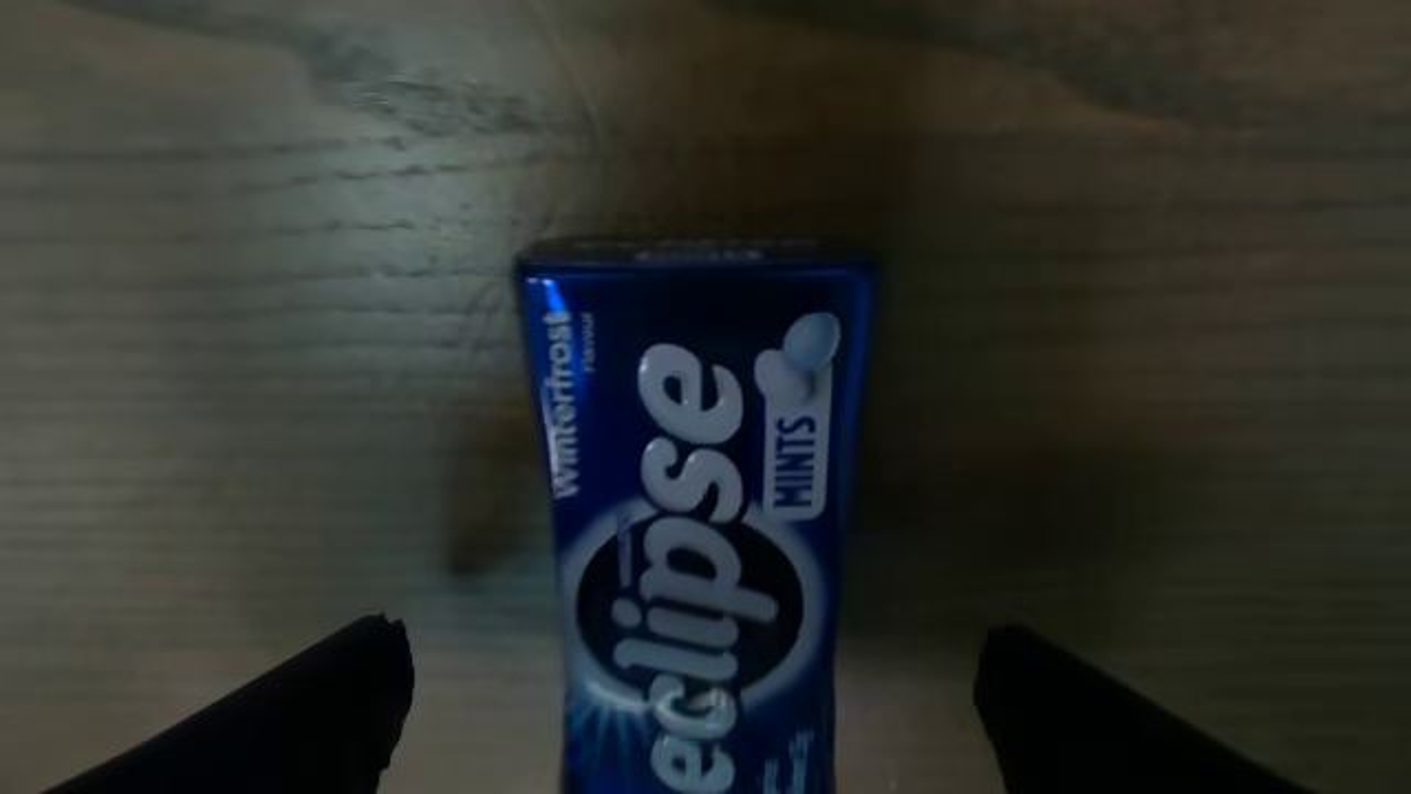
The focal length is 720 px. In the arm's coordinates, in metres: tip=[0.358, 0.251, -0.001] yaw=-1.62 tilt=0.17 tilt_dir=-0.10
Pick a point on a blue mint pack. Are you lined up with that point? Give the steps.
Blue mint pack: pixel (697, 338)
Where the gripper would land: (703, 625)
Error right in the image ≈ -0.002 m
Error up in the image ≈ 0.043 m
Image right, in the arm's axes = (cos(yaw), sin(yaw)) = (cos(-1.62), sin(-1.62)) = (-0.049, -0.999)
Image up, in the arm's axes = (-sin(yaw), cos(yaw)) = (0.999, -0.049)
Move = error right · image right + error up · image up = -0.002 · (-0.049, -0.999) + 0.043 · (0.999, -0.049) = (0.043, 0.000) m
Goal = tip + move = (0.358, 0.251) + (0.043, 0.000) = (0.401, 0.251) m
Length of the move = √(0.043² + 0.000²) = 0.043 m
Lined up (within 0.02 m)? 0.043 ≥ 0.02, so no
